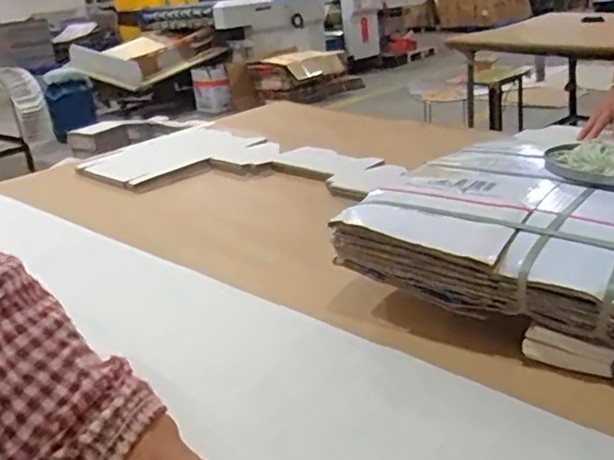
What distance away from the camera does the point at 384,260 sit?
0.67m

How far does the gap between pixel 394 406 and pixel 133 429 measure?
29.7 centimetres

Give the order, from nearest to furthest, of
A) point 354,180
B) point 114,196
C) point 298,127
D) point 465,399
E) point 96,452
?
1. point 96,452
2. point 465,399
3. point 354,180
4. point 114,196
5. point 298,127

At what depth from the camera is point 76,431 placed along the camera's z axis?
0.946 ft

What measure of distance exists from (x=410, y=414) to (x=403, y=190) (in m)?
0.30

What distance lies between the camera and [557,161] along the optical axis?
0.76 meters

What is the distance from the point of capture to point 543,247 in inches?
22.93

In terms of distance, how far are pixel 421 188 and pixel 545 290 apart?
0.23 metres

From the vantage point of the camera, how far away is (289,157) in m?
1.30

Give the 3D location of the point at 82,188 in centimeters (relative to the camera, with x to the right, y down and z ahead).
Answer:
(-50.2, -9.8, 138.6)

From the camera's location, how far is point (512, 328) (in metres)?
0.59

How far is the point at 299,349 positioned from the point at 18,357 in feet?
1.20

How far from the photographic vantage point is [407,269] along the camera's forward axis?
0.65 m

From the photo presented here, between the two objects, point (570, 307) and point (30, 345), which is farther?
point (570, 307)

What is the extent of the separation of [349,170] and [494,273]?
2.147ft

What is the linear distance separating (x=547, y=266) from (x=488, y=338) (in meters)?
0.10

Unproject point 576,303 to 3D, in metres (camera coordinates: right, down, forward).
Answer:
(0.244, 0.066, 0.537)

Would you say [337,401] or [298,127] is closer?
[337,401]

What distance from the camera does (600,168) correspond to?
2.329 feet

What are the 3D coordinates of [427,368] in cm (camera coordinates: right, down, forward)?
(11.6, 12.9, 57.6)

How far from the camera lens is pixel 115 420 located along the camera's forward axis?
0.29m

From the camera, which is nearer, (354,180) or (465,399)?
(465,399)

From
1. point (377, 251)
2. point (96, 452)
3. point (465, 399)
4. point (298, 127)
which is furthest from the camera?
point (298, 127)
